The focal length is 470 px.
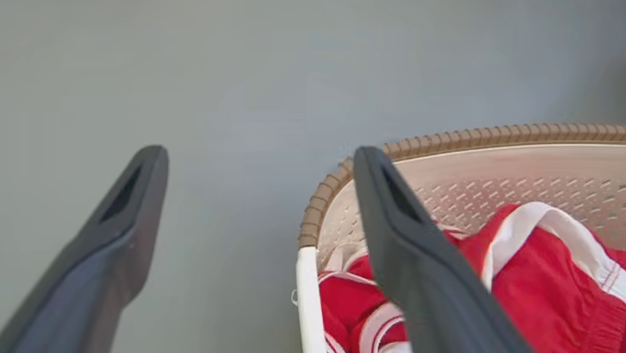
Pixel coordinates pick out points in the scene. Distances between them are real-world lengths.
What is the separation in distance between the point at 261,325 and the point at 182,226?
0.098 meters

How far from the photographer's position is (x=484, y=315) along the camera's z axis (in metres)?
0.074

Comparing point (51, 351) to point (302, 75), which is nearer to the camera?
point (51, 351)

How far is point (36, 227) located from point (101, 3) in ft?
0.839

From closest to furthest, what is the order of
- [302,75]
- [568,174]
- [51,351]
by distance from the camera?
[51,351]
[568,174]
[302,75]

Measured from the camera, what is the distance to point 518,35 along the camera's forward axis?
0.536m

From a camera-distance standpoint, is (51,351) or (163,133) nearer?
(51,351)

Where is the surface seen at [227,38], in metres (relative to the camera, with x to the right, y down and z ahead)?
(-0.088, -0.144, 0.469)

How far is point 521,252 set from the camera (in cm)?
29.1

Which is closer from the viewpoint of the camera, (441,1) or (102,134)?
(102,134)

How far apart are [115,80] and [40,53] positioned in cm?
8.5

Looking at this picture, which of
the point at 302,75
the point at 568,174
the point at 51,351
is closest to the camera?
the point at 51,351

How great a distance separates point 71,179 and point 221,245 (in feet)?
0.460

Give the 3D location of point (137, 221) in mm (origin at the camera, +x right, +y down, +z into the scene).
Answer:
(-32, 8, 82)

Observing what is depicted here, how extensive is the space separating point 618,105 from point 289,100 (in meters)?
0.337

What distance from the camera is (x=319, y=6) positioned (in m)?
0.513

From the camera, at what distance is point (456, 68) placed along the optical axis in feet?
1.640

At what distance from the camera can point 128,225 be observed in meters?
0.080

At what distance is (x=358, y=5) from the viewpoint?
522 mm

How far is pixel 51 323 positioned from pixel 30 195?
35.6 cm

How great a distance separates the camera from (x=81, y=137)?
15.41 inches

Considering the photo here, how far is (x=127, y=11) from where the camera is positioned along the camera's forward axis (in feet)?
1.528

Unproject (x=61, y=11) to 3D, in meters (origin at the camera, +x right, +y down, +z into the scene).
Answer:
(-0.266, -0.176, 0.451)
